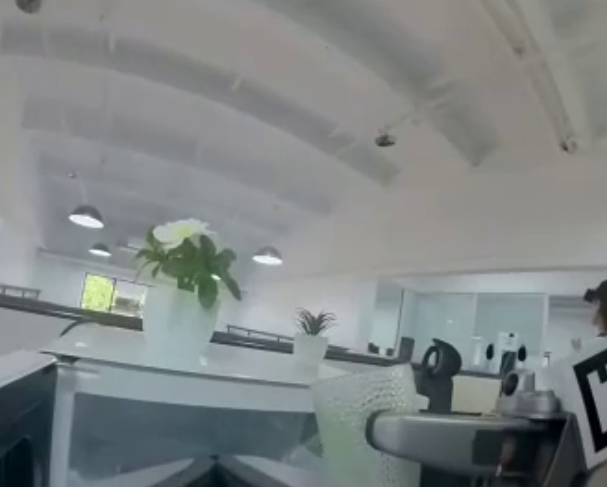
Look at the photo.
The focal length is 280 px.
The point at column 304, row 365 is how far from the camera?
0.376 metres
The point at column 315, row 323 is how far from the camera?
0.421 metres
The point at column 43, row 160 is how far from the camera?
3.289 metres
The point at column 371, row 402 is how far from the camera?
0.169 metres
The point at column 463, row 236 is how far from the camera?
3.860 metres
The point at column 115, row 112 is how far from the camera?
3.036 metres
